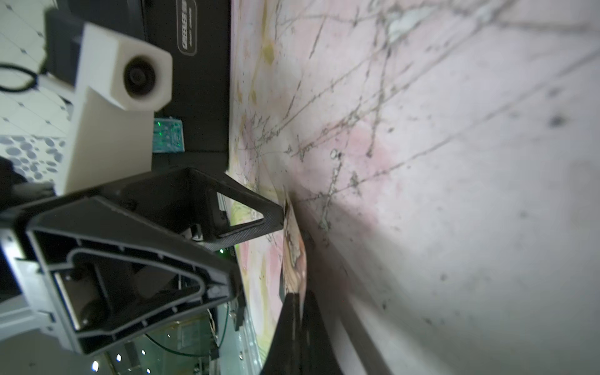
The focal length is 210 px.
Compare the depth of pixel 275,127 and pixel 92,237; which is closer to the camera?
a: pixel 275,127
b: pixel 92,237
b: pixel 92,237
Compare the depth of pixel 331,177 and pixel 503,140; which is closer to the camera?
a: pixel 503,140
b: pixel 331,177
a: pixel 503,140
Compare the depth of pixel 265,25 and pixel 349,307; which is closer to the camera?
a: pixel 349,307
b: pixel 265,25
a: pixel 349,307
